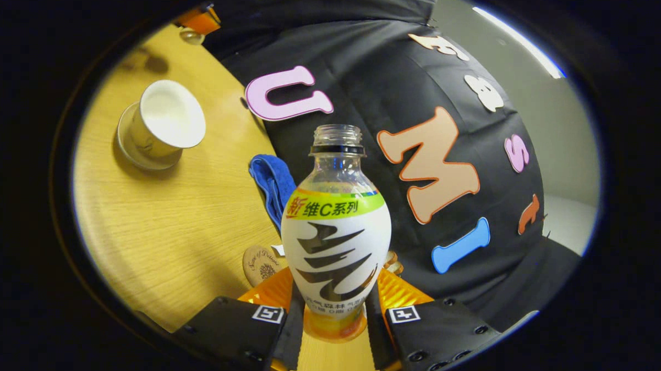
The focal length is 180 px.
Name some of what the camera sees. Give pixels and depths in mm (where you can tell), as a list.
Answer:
- teacup (164, 121)
- coaster (260, 264): 205 mm
- uncapped water bottle (337, 231)

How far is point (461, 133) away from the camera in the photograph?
1.606 feet

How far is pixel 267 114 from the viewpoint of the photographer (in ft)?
1.727

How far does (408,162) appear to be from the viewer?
0.508 meters

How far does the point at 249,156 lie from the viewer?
40.2cm

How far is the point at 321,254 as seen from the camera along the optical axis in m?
0.073

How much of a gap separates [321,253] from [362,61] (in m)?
0.795

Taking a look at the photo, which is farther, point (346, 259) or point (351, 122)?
point (351, 122)

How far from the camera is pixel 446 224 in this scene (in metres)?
0.491

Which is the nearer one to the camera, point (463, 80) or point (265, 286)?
point (265, 286)

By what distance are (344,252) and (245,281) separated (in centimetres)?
17.2

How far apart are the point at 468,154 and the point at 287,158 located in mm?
645

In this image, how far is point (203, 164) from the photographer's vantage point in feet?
0.702

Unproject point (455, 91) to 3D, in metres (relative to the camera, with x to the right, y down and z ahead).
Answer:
(0.509, -0.444, 0.496)

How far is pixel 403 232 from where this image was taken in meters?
0.510

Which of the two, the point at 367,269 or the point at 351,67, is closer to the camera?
the point at 367,269

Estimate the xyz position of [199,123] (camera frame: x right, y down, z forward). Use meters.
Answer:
(-0.235, -0.125, 0.234)

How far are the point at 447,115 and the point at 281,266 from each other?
2.324ft
